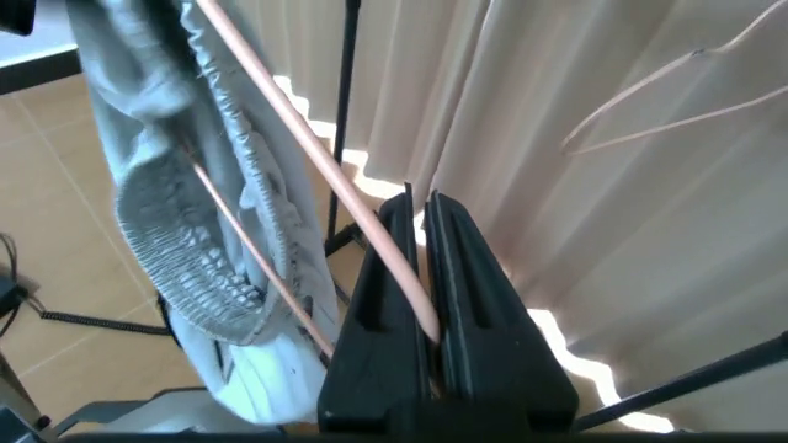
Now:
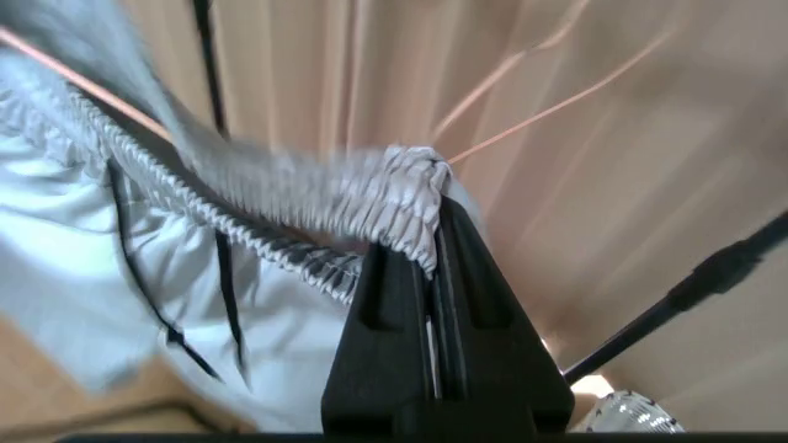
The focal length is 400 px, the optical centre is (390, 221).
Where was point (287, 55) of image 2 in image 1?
[425, 39]
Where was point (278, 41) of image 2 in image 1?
[420, 24]
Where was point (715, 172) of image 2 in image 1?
out of view
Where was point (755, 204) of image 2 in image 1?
out of view
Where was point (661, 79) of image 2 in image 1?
out of view
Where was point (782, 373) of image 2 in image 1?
out of view
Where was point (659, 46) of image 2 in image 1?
out of view
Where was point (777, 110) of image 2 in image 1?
out of view
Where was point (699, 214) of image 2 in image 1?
out of view
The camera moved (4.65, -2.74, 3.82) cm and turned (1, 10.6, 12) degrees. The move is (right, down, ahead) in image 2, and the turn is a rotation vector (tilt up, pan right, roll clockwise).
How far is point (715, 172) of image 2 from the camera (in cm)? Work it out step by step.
Same point in image 1: out of view, so can't triangulate
Depth by eye ≈ 60.9 cm
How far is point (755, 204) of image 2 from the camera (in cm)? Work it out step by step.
Same point in image 1: out of view, so can't triangulate
Depth by eye ≈ 62.2 cm
